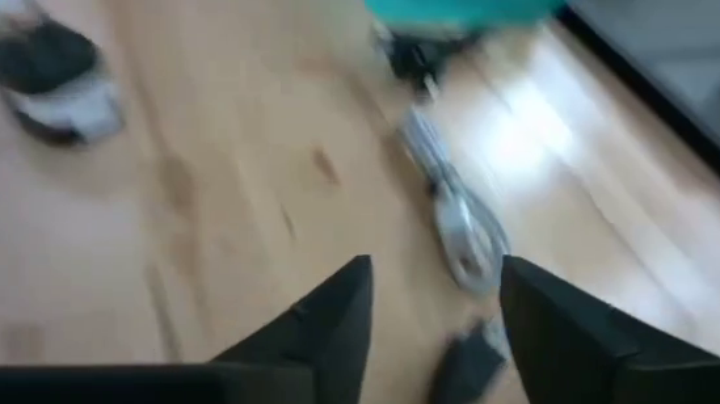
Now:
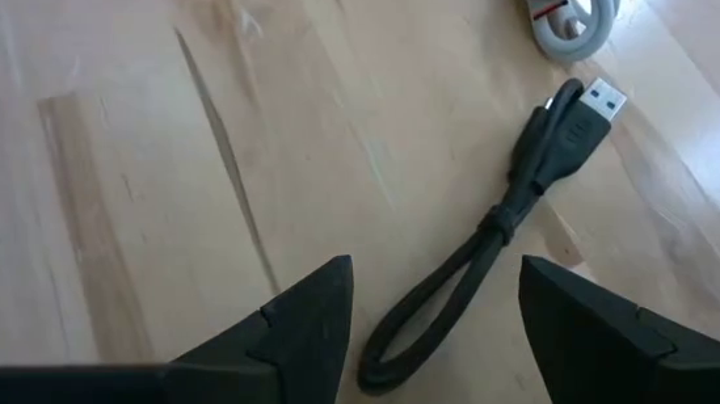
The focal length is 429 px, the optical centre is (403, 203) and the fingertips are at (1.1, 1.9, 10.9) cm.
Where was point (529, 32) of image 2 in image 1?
[446, 266]
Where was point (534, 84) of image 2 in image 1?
[450, 313]
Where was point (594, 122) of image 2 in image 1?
[490, 355]
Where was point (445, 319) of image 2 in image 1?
out of view
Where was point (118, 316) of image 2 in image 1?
out of view
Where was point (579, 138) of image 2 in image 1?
[479, 368]
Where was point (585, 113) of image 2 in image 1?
[485, 346]
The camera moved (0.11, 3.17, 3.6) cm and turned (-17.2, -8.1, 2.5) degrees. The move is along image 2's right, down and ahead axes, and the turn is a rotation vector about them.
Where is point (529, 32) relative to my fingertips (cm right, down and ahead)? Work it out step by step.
In image 1: (446, 266)
Lens distortion: small
Without the rotation = (446, 266) rotated by (17.2, 8.1, -2.5) degrees = (509, 133)
Shift in y = 133 - 32 = 101 px
Pixels from centre = 133 - 203 = -70 px
Depth = (focal length * move down - pixels from centre * move ahead) / shift = (429 * 3.17 - (-70) * 3.6) / 101 = (1359.93 - (-252)) / 101 = 1611.93 / 101 = 16.0 cm
Right of the camera = (x - centre x) * depth / focal length = (529 - 403) * 16.0 / 429 = 4.7 cm
Down from the camera = (y - centre y) * depth / focal length = (32 - 203) * 16.0 / 429 = -6.4 cm
Offset = (right, down, depth) - fingertips = (4.7, -6.4, 16.0) - (1.1, 1.9, 10.9) = (3.6, -8.3, 5.1) cm
Between the fingers? no
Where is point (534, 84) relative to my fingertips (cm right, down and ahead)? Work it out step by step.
In image 1: (450, 313)
Lens distortion: small
Without the rotation = (450, 313) rotated by (17.2, 8.1, -2.5) degrees = (513, 179)
Shift in y = 179 - 84 = 95 px
Pixels from centre = 179 - 203 = -24 px
Depth = (focal length * move down - pixels from centre * move ahead) / shift = (429 * 3.17 - (-24) * 3.6) / 95 = (1359.93 - (-86.4)) / 95 = 1446.33 / 95 = 15.2 cm
Right of the camera = (x - centre x) * depth / focal length = (534 - 403) * 15.2 / 429 = 4.6 cm
Down from the camera = (y - centre y) * depth / focal length = (84 - 203) * 15.2 / 429 = -4.2 cm
Offset = (right, down, depth) - fingertips = (4.6, -4.2, 15.2) - (1.1, 1.9, 10.9) = (3.5, -6.1, 4.3) cm
Between the fingers? no
